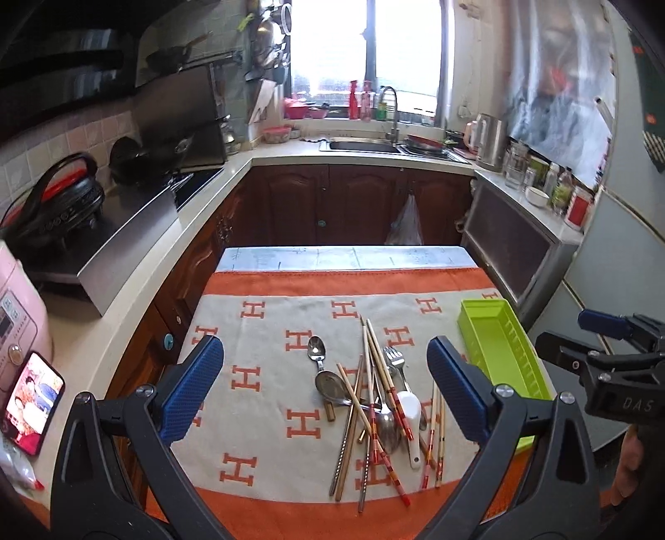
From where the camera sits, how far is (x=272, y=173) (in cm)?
107.7

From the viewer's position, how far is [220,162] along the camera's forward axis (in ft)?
3.12

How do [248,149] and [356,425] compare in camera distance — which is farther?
[248,149]

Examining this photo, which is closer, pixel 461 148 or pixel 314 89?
pixel 461 148

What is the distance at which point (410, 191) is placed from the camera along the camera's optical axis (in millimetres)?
1138

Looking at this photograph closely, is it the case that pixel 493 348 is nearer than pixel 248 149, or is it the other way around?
pixel 493 348

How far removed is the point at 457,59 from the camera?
1.07 meters

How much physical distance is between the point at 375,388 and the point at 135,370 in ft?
1.39

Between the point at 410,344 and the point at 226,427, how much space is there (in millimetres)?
323

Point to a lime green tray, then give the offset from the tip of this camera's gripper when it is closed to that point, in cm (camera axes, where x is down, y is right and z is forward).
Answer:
(499, 353), offset (13.9, 32.4, 24.1)

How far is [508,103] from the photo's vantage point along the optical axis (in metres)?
0.99

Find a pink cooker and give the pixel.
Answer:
(17, 308)

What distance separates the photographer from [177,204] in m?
0.64

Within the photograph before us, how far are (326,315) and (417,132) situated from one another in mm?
1482

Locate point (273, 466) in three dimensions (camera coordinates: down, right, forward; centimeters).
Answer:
(26.4, -6.7, 24.3)

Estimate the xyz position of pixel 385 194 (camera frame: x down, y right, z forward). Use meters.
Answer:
(-0.310, 0.279, 1.147)

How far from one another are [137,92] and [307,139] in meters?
0.97

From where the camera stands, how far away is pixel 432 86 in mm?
1337

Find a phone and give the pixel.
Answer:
[33, 399]

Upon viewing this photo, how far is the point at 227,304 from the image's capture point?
18.73 inches
